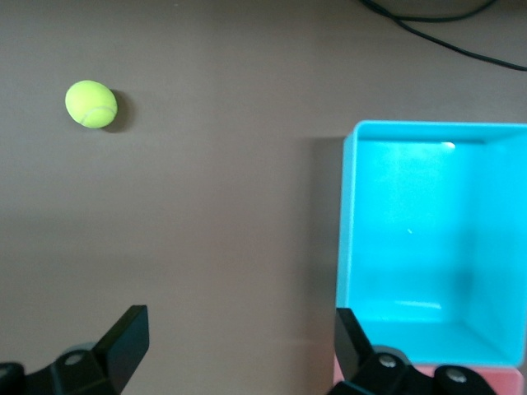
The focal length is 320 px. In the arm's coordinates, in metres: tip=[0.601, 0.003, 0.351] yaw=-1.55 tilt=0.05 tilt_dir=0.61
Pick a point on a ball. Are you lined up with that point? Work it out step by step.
Ball: pixel (90, 104)
Going straight down, the gripper lands at: (262, 219)
Gap right in the image ~ -0.239 m
Gap up in the image ~ 0.172 m
Image right, in the arm's axes = (cos(yaw), sin(yaw)) = (cos(-1.55), sin(-1.55)) = (0.021, -1.000)
Image up, in the arm's axes = (-sin(yaw), cos(yaw)) = (1.000, 0.021)
Move = gap right * image right + gap up * image up = -0.239 * (0.021, -1.000) + 0.172 * (1.000, 0.021) = (0.167, 0.243) m
Goal = tip + move = (0.601, 0.003) + (0.167, 0.243) = (0.768, 0.246) m
Length of the move = sqrt(0.167**2 + 0.243**2) = 0.295 m
Lined up (within 0.02 m)? 0.295 >= 0.02, so no
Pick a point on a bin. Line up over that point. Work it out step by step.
Bin: pixel (349, 247)
Going straight down, the gripper lands at: (262, 219)
Gap right in the image ~ 0.116 m
Gap up in the image ~ -0.022 m
Image right, in the arm's axes = (cos(yaw), sin(yaw)) = (cos(-1.55), sin(-1.55)) = (0.021, -1.000)
Image up, in the arm's axes = (-sin(yaw), cos(yaw)) = (1.000, 0.021)
Move = gap right * image right + gap up * image up = 0.116 * (0.021, -1.000) + (-0.022) * (1.000, 0.021) = (-0.020, -0.116) m
Goal = tip + move = (0.601, 0.003) + (-0.020, -0.116) = (0.581, -0.113) m
Length of the move = sqrt((-0.020)**2 + (-0.116)**2) = 0.118 m
Lined up before moving (within 0.02 m)? 0.118 >= 0.02, so no
